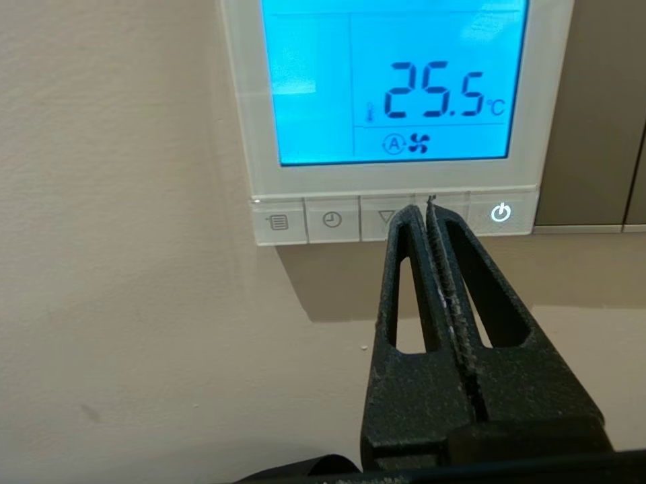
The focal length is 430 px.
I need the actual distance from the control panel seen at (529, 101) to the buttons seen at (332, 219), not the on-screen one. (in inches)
2.5 inches
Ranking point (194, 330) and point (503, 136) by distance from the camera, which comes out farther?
point (194, 330)
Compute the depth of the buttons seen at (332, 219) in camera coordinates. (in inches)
5.1 inches
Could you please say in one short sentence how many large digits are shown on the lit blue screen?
There are three large digits on the screen.
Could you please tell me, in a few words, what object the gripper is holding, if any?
No object
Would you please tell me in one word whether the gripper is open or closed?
Closed
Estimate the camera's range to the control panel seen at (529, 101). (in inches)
4.4 inches
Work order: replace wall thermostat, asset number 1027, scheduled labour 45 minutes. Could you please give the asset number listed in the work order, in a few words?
Asset number 1027
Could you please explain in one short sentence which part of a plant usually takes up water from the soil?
A plant's roots usually take up water from the soil.
